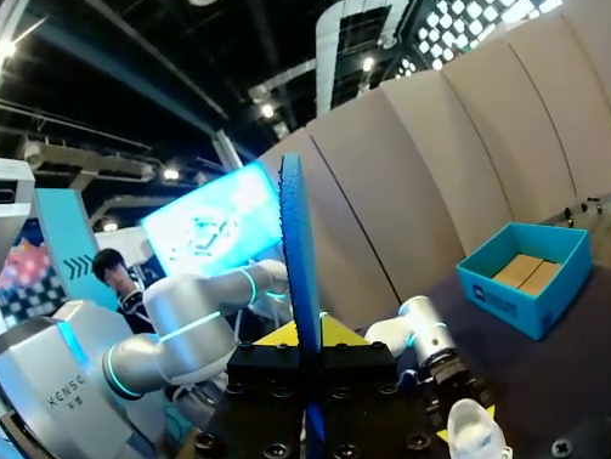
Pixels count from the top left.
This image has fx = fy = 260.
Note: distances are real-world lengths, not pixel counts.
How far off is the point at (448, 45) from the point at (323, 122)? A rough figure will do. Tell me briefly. Around 428 cm, point to point.
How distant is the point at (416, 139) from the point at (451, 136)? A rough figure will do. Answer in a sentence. I get 39 cm.
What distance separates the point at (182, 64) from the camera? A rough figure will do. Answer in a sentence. It's about 357 cm away.
